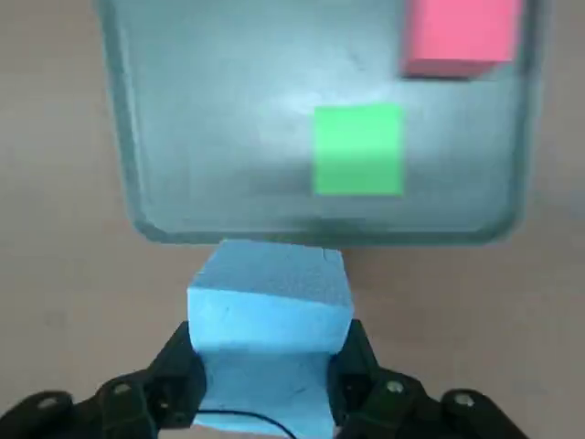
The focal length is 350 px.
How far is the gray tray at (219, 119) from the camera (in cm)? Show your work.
Actual size ≈ 36.0 cm
Opposite edges: (115, 123), (529, 123)
Size in pixels = 529 − 115 = 414 px
Distance = focal length × actual size / size in pixels = 350 × 36.0 / 414 = 30.4 cm
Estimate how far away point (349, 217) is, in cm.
32.1
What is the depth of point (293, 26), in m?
0.29
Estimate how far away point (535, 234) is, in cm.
30.1
